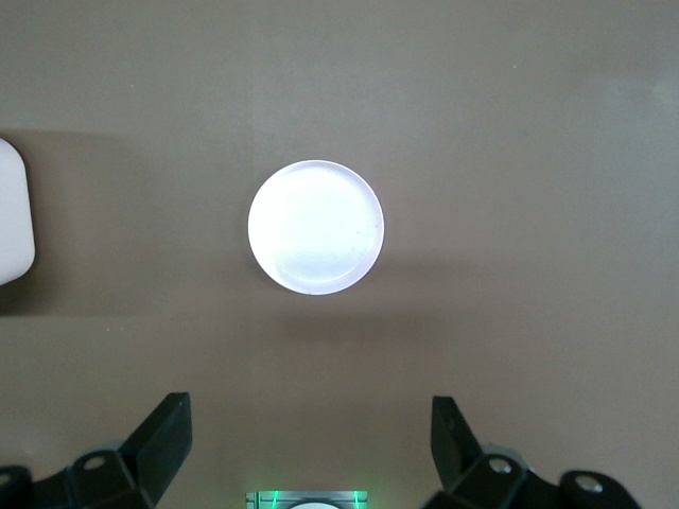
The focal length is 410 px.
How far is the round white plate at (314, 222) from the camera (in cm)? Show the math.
Real size ≈ 18.5 cm
Opposite edges: (248, 227), (383, 227)
Size in the image = 383 - 248 = 135 px
Distance from the camera = focal length · real size / size in the image = 410 · 18.5 / 135 = 56.2 cm
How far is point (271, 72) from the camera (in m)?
0.539
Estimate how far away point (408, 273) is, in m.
0.596
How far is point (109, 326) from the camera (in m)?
0.601
